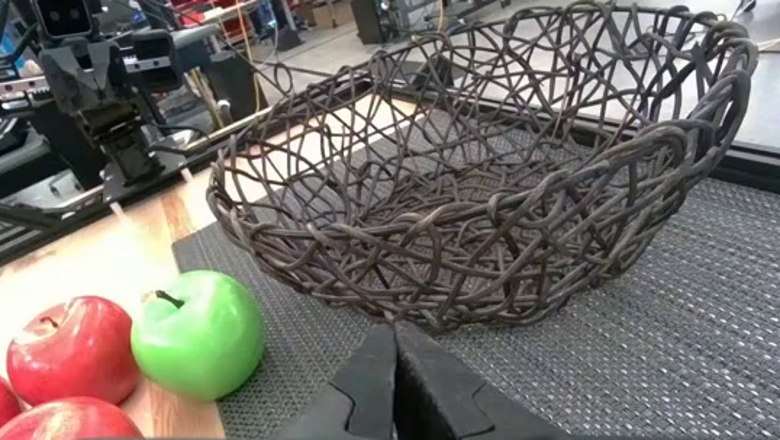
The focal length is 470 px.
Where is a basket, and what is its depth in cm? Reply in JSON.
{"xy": [458, 183], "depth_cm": 39.7}
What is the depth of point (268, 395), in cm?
27.7
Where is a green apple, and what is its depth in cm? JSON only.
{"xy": [197, 328], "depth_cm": 27.0}
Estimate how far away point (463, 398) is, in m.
0.069
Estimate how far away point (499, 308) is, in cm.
25.1
